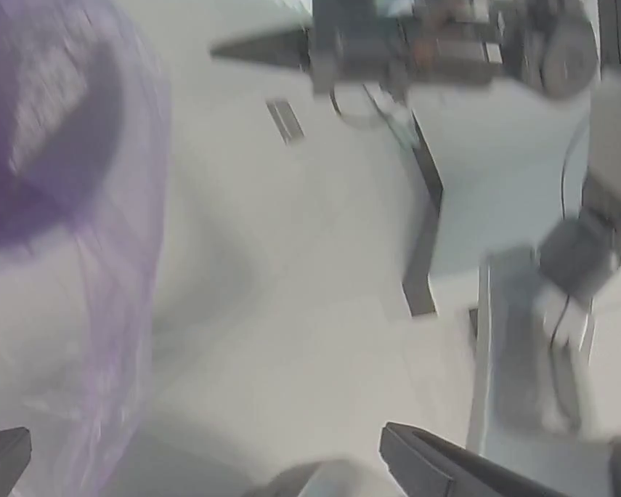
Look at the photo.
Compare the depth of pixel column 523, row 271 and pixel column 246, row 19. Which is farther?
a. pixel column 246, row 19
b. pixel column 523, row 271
a
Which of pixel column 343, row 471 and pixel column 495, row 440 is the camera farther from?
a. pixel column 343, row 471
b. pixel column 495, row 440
a
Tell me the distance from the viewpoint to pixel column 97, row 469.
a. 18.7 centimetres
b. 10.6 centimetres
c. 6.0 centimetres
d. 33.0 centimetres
d
